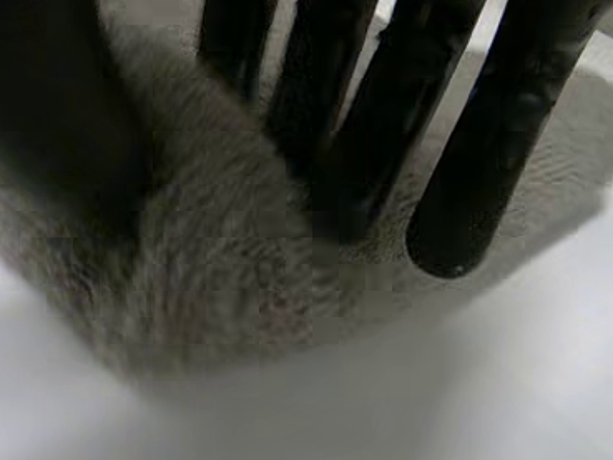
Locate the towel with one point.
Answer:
[208,281]

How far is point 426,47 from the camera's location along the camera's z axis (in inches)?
4.88

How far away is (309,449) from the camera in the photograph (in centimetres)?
12.8

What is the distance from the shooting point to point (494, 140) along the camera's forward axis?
11.6 cm

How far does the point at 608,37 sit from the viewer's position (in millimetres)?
634
